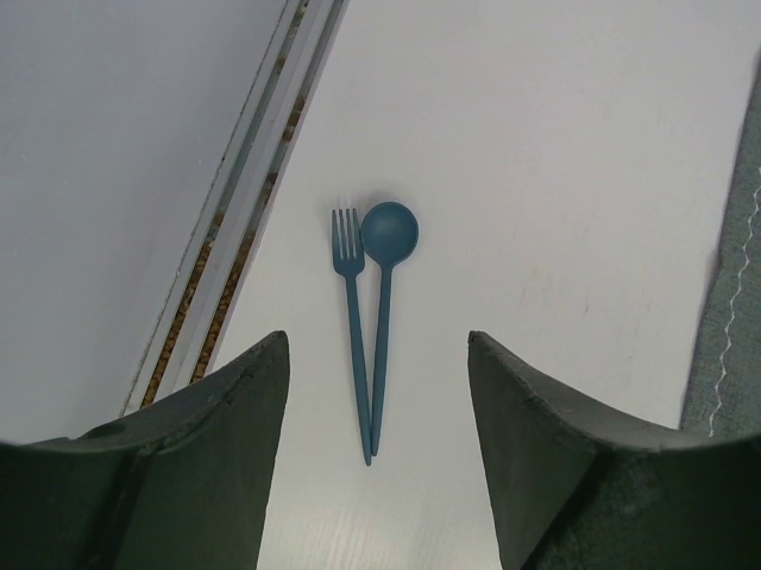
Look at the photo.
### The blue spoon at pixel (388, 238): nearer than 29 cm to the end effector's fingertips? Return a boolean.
true

